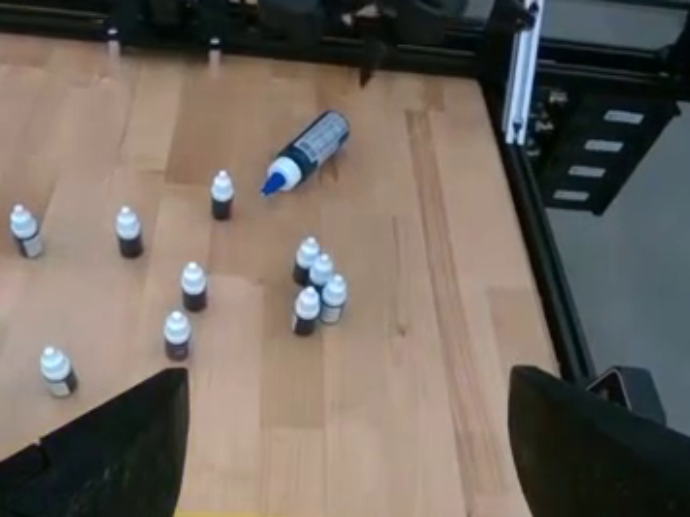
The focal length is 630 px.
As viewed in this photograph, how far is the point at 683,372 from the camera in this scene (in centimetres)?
156.1

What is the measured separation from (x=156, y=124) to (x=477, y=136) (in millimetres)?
331

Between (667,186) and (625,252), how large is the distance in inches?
14.56

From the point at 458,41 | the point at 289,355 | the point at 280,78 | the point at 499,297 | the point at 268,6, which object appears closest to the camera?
the point at 268,6

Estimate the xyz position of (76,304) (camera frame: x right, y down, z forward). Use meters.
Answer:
(-0.206, 0.036, 0.464)

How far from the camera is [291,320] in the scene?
490 millimetres

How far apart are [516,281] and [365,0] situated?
0.265 m

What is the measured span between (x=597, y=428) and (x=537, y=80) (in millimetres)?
724

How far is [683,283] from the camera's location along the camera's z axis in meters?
1.760

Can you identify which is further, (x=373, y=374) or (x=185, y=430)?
(x=373, y=374)

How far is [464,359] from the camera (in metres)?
0.496

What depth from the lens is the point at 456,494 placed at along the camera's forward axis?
1.393 feet

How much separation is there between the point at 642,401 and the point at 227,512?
0.935ft

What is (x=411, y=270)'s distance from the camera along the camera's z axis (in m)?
0.544

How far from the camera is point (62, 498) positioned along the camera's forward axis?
0.059 meters

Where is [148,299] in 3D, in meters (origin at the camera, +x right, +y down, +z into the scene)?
(-0.154, 0.032, 0.478)

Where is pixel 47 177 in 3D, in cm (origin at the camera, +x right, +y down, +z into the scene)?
(-26.4, -7.2, 54.0)

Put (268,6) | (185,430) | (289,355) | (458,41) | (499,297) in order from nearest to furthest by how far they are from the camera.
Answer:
(185,430) → (268,6) → (289,355) → (499,297) → (458,41)

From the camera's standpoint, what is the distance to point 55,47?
25.92 inches

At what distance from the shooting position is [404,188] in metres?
0.607

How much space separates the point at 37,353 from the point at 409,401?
0.897 ft

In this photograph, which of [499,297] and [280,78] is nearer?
[499,297]

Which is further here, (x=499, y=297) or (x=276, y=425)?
(x=499, y=297)
